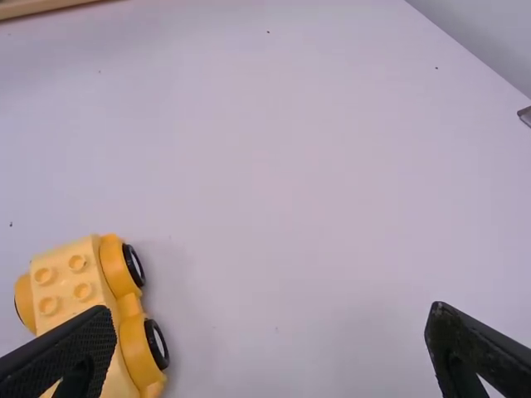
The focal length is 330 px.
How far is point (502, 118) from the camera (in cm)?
28.9
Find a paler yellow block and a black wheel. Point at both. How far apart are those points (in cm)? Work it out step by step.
Paler yellow block: at (96, 269), depth ≈ 16.3 cm
Black wheel: at (153, 335), depth ≈ 16.3 cm
Difference in the image plane ≈ 4.4 cm
Depth difference = 16.3 - 16.3 = 0.0 cm
Distance = √(difference in the image plane² + depth difference²) = √(4.4² + 0.0²) = 4.4 cm
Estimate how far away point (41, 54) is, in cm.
30.8
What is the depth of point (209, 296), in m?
0.20
